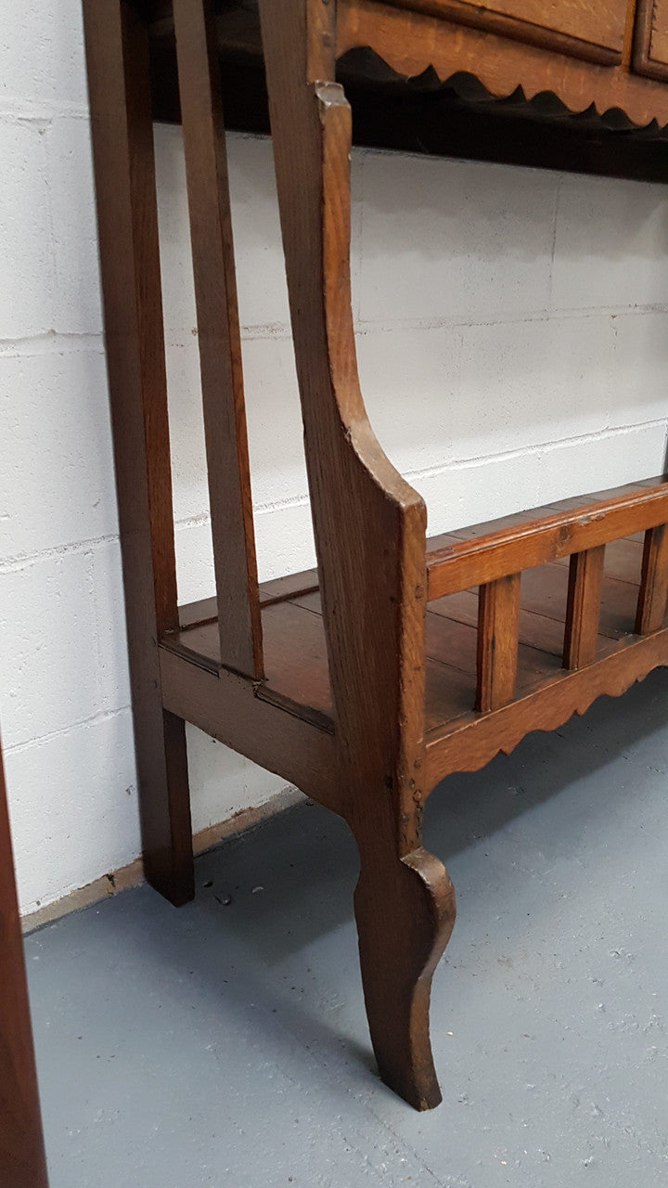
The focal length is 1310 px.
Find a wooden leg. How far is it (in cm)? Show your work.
Pixel: (403, 962)
Endpoints: (389, 851), (405, 1100)
Span in pixels = √((405 - 389)² + (1100 - 851)²) = 250 px
Real span ≈ 22.0 cm
Depth = focal length · real span / span in pixels = 1310 · 22.0 / 250 = 115.3 cm
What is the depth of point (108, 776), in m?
1.421
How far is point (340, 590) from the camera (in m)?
1.106
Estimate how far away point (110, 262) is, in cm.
126.3
